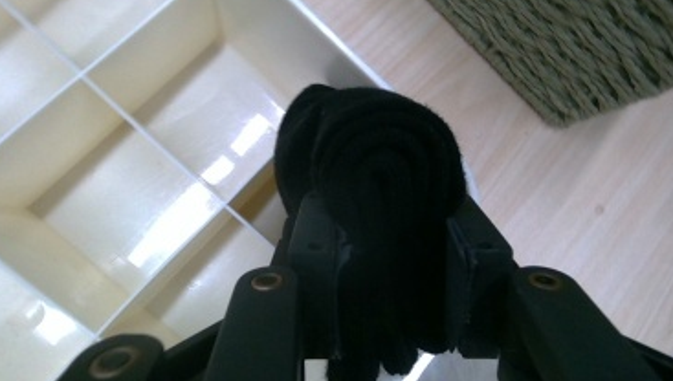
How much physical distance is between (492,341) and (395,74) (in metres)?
0.156

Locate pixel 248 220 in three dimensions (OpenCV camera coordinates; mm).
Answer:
(-40, 14, 185)

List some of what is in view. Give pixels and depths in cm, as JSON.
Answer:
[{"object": "sock", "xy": [371, 156], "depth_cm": 8.6}]

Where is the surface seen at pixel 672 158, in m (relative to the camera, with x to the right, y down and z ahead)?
(0.203, -0.019, 0.233)

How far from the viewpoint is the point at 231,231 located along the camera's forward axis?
0.183 meters

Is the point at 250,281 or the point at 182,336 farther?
the point at 182,336

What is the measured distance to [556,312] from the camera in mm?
62

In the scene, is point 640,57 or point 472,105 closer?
point 640,57

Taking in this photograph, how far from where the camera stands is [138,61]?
0.498 feet

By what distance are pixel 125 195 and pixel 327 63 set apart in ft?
0.357

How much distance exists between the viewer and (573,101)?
19.8 centimetres

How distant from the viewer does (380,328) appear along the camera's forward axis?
8.9cm

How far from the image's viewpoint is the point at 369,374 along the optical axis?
0.294ft

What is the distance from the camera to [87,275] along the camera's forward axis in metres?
0.162

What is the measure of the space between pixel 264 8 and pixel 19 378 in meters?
0.174

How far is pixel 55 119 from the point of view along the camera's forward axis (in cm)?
14.0

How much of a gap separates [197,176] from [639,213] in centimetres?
24.5

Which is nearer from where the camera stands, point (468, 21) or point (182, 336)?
point (182, 336)
